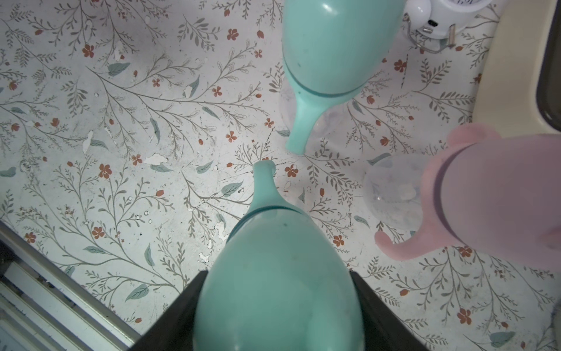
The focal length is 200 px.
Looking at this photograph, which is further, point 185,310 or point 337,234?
point 337,234

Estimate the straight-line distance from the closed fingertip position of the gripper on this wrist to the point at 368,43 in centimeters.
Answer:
12.1

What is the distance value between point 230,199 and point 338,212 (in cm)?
14.6

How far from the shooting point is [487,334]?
249 millimetres

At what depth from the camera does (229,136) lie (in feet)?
0.89

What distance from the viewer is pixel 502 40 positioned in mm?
247

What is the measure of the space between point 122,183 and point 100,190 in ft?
0.10

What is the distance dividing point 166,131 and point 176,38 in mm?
126

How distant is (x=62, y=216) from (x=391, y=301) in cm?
45.4

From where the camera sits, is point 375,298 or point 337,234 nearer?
point 375,298

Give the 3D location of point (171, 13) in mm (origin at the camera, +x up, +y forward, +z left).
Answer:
(213, 282, 154)

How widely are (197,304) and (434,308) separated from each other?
12.28 inches

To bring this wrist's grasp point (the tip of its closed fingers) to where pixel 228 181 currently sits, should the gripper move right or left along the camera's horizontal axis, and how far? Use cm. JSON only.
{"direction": "left", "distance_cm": 6.7}

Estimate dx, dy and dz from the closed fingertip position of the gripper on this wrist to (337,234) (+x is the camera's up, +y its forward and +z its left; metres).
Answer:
(-0.026, 0.164, -0.078)

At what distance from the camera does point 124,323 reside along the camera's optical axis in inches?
10.16

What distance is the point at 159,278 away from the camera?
261 millimetres

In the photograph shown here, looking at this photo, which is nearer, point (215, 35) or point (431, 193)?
point (431, 193)

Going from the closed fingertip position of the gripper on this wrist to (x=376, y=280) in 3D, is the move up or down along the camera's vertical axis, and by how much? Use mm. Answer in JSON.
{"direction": "down", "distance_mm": 81}

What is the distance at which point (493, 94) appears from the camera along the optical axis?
0.771ft

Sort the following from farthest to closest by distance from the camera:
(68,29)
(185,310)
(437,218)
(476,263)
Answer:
(68,29), (476,263), (437,218), (185,310)

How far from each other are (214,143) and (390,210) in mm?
251

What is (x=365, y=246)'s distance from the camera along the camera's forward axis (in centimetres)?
25.8

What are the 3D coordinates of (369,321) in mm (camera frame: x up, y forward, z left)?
(-52, 74, -34)

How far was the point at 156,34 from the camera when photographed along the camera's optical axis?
0.28 meters

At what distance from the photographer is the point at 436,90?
0.878 ft

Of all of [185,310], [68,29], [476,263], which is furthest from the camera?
[68,29]

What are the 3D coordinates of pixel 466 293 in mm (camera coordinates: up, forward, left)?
(-146, 252, -242)
